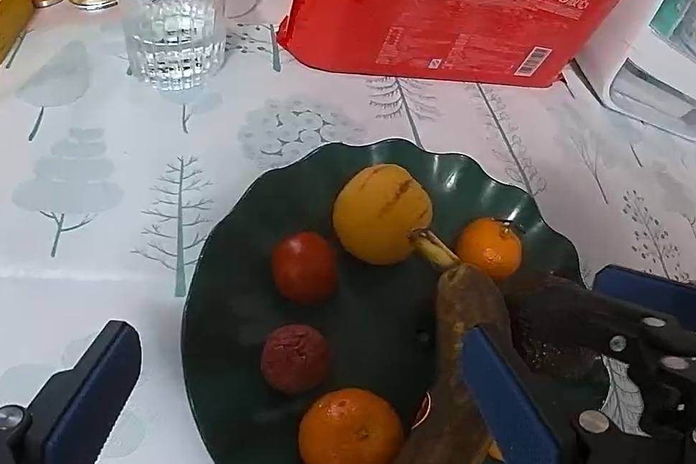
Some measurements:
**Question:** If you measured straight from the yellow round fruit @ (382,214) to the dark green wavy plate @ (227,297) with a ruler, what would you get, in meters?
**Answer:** 0.085 m

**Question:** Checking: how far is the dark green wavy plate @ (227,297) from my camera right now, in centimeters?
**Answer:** 21.1 cm

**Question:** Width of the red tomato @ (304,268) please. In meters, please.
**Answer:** 0.032 m

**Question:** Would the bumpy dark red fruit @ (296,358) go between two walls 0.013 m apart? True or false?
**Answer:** false

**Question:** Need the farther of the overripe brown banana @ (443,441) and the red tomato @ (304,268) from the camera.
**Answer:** the red tomato

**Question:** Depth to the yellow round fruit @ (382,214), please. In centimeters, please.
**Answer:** 21.2 cm

